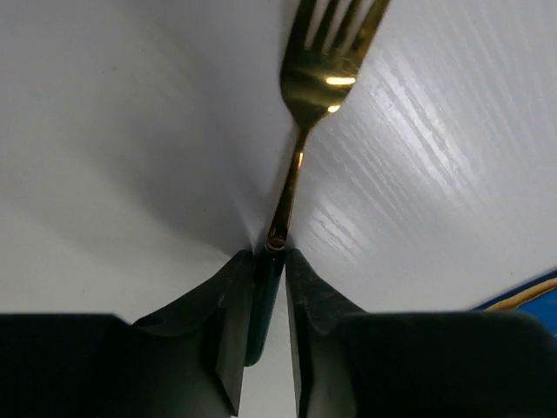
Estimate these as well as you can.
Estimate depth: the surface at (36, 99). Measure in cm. 10.9 cm
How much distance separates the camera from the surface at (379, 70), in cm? 10.7 cm
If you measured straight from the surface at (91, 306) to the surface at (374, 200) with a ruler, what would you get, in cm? 14.2 cm
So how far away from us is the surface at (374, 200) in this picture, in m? 0.135 m
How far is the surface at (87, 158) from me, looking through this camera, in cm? 12.1 cm
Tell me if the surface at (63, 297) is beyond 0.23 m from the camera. no
